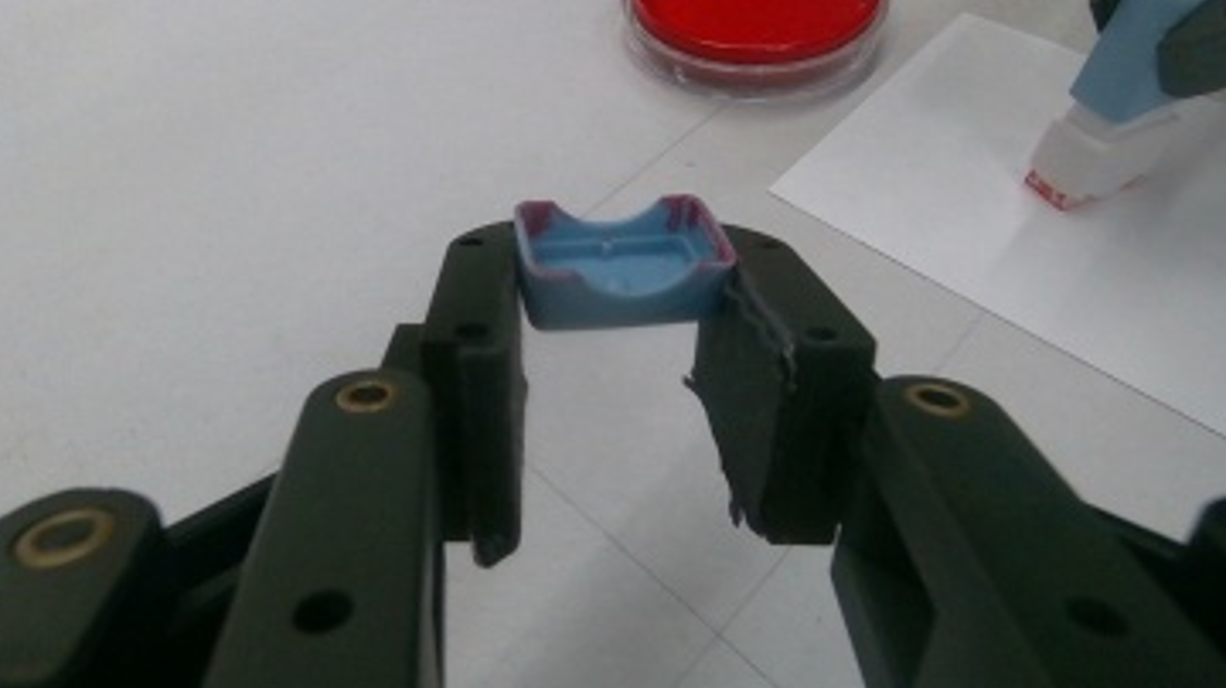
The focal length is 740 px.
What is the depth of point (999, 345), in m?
0.16
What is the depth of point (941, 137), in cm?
20.3
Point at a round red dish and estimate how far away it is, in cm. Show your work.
Position in the image: (744, 8)
Opposite edges: (628, 6), (880, 6)
Size in the image = 880 − 628 = 252 px
Physical size ≈ 7.4 cm
Depth = focal length × physical size / size in the image = 740 × 7.4 / 252 = 21.7 cm
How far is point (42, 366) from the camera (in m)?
0.18
